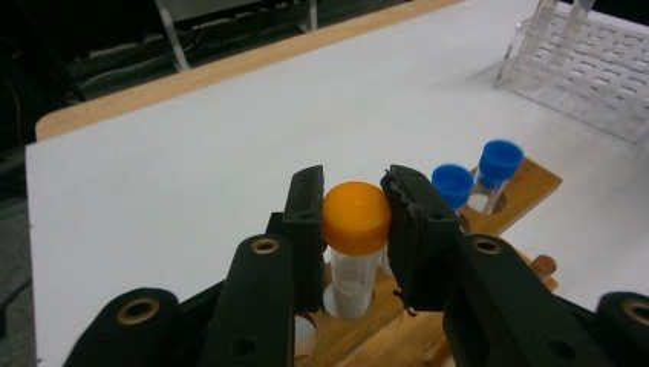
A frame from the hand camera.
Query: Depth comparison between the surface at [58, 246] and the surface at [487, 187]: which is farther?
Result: The surface at [58, 246]
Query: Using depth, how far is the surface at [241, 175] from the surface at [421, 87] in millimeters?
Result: ~242 millimetres
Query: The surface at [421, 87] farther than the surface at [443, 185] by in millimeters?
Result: ~270 millimetres
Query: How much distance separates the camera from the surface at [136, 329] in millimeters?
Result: ~53 millimetres
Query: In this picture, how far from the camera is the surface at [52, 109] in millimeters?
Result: ~1237 millimetres
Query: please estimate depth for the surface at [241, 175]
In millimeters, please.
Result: ~311 millimetres
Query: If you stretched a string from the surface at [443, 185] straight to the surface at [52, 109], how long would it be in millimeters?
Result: ~1561 millimetres
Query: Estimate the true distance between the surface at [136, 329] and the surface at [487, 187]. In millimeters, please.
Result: ~146 millimetres
